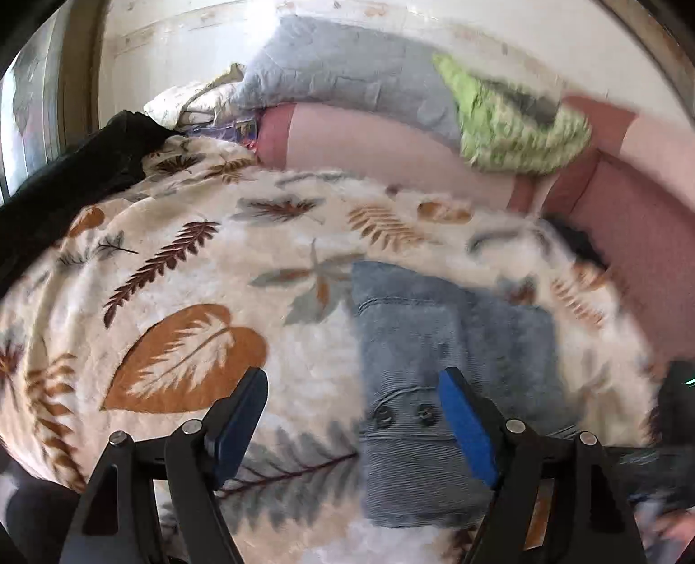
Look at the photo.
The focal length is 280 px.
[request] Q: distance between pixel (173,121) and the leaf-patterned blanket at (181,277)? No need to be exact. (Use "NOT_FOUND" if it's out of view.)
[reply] about 0.59m
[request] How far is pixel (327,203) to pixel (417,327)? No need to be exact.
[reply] about 0.33m
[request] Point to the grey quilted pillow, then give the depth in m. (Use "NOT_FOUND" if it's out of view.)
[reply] (352,78), 0.54m
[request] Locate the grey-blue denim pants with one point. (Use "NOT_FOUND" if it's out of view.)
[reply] (447,349)
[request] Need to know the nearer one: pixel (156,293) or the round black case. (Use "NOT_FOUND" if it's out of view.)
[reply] NOT_FOUND
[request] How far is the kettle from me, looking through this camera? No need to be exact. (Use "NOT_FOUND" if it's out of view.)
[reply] NOT_FOUND
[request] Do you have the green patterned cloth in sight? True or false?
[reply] true
